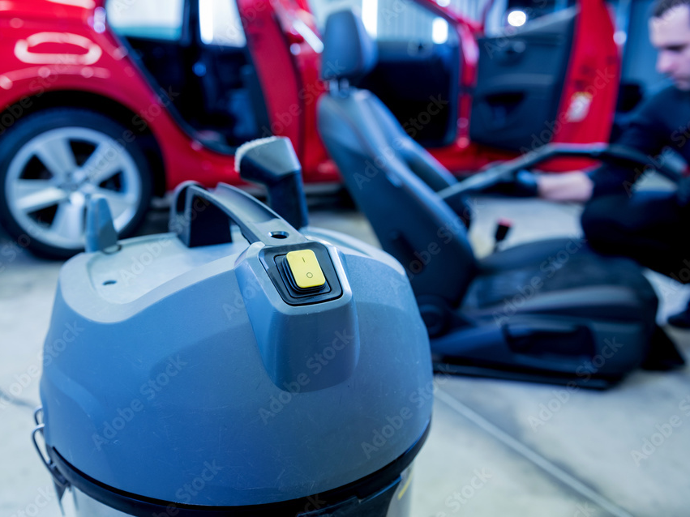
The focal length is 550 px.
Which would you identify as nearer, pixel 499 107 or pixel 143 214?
pixel 143 214

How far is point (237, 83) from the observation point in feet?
8.87

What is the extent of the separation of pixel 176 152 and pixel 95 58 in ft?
1.31

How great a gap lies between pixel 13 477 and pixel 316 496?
675mm

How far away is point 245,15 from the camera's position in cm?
209

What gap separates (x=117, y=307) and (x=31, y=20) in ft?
5.32

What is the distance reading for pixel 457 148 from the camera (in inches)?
111

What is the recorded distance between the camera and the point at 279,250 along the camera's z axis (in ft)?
1.50

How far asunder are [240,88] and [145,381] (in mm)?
2439

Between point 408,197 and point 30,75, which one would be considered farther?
point 30,75

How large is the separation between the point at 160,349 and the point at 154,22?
184 inches

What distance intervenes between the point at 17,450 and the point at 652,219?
145 centimetres

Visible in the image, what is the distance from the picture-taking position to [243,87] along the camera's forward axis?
2648 millimetres

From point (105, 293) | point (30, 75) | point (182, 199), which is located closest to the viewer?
point (105, 293)

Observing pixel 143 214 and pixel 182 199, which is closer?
pixel 182 199

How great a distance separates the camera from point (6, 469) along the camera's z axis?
3.00ft

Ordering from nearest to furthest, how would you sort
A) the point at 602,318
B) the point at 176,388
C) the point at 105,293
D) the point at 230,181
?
1. the point at 176,388
2. the point at 105,293
3. the point at 602,318
4. the point at 230,181

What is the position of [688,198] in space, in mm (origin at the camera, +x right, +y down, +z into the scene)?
(825, -145, 1311)

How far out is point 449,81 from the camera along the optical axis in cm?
300

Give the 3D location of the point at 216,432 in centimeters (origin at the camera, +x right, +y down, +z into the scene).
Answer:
(-11, 15, 46)

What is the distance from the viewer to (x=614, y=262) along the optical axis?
135 cm

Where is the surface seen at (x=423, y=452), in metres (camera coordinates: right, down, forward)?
(0.14, 0.36, 1.01)

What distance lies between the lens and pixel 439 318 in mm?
1307
